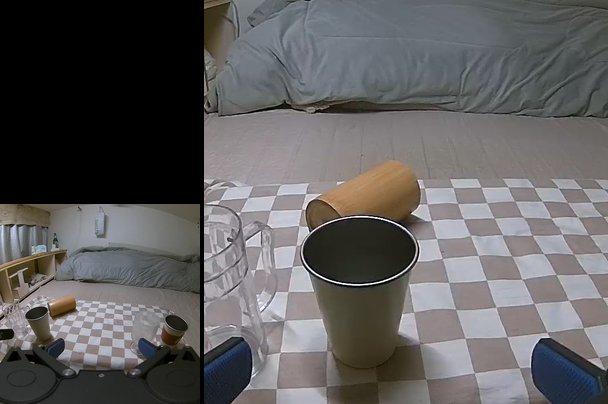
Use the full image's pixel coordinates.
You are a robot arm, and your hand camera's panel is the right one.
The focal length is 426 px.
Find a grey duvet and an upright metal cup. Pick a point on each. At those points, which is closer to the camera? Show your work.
Grey duvet: at (477, 49), depth ≈ 107.6 cm
Upright metal cup: at (359, 288), depth ≈ 27.3 cm
Compare the depths: 27.3 < 107.6
Closer: upright metal cup
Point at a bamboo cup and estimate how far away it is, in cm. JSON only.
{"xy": [365, 194], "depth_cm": 44.6}
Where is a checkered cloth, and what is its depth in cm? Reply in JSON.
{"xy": [505, 259], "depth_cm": 45.9}
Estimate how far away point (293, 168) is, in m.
0.79
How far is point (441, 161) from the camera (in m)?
0.85
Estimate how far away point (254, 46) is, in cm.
99.1
